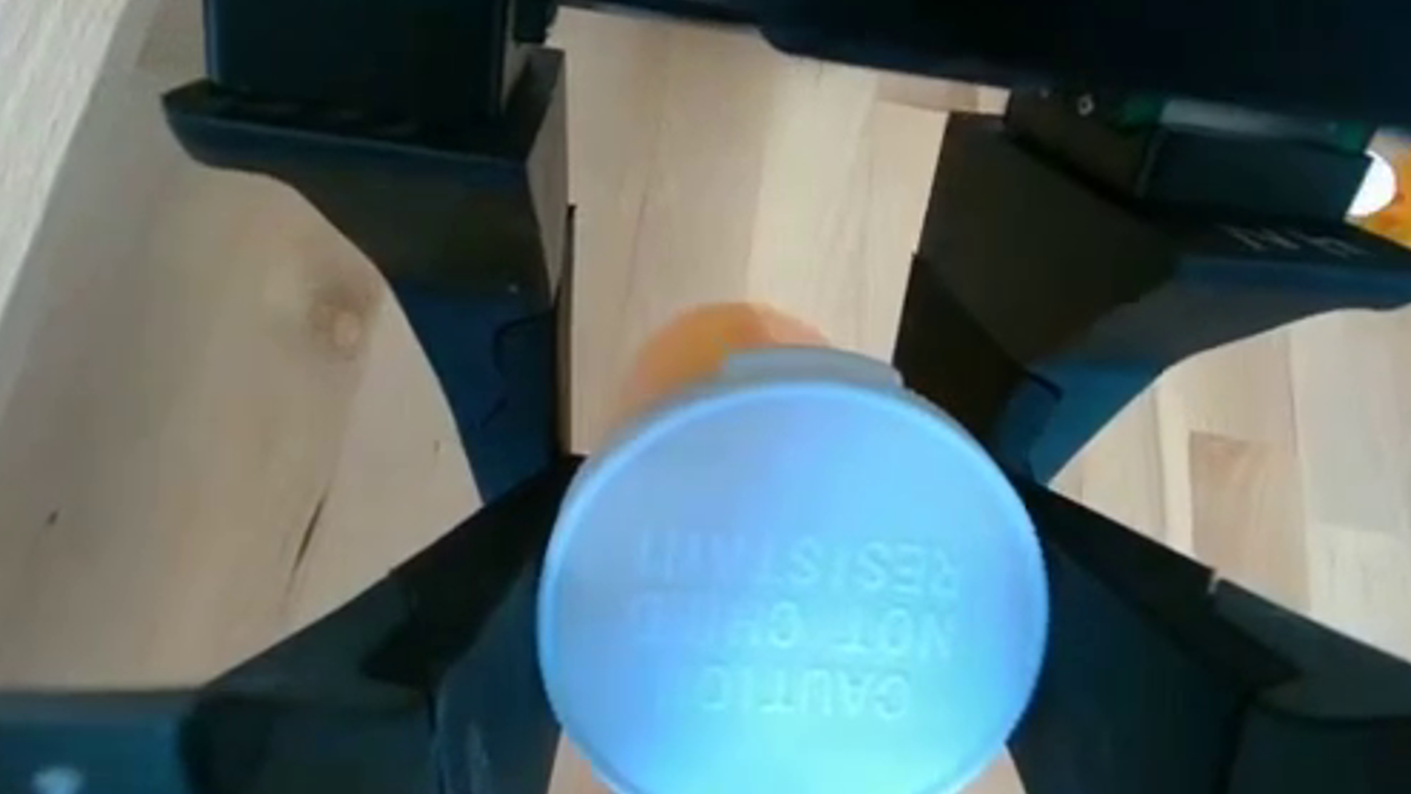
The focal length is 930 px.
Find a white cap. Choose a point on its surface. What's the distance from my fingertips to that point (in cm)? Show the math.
Where the fingertips would meet: pixel (768, 511), depth ≈ 10.9 cm
White cap: pixel (792, 604), depth ≈ 8.6 cm
Ahead = object depth − fingertip depth = 8.6 − 10.9 = -2.3 cm
Right of the fingertips ≈ 0.0 cm
Down from the fingertips ≈ 0.5 cm
Distance = √(ahead² + right² + down²) = √((-2.3)² + 0.0² + 0.5²) = 2.4 cm
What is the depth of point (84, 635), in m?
0.312
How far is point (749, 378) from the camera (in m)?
0.086
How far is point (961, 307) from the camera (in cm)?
11.7
